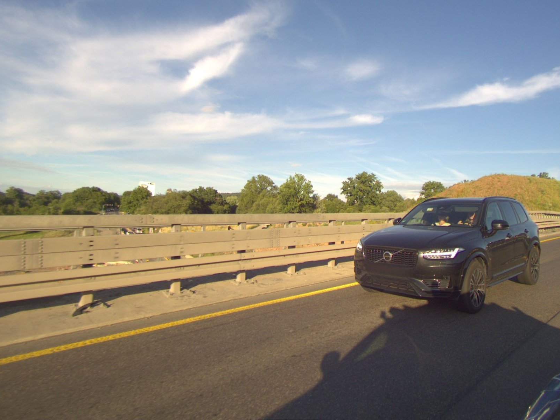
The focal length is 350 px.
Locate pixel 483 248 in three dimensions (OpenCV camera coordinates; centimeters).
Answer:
(303, 55, 513)

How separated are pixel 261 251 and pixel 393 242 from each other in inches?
99.0

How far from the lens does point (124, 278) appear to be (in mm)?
45675

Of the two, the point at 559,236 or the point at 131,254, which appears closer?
the point at 131,254

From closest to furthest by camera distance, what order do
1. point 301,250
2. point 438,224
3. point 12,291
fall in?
point 438,224 → point 301,250 → point 12,291

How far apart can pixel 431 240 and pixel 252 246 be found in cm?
317

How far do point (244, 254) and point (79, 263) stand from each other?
2.69 metres

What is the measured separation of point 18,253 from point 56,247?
10.3 meters

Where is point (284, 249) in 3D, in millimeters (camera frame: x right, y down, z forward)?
(98, 784, 7191)

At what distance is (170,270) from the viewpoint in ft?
161

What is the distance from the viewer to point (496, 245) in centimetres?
555

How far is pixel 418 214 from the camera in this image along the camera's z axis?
7.00 meters

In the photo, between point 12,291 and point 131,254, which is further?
point 12,291

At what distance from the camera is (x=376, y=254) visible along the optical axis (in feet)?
19.1

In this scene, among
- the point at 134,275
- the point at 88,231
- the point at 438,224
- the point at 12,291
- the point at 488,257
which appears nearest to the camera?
the point at 88,231

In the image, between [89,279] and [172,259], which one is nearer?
[172,259]

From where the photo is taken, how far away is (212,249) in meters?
6.09

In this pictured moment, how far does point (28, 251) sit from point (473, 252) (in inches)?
2857

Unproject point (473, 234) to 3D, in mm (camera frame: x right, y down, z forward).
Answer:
(3008, 367, 5351)

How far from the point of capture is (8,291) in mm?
42407

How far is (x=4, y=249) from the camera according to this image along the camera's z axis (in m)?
62.3

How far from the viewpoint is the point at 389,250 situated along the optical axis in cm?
554

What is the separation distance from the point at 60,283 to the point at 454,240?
5154cm
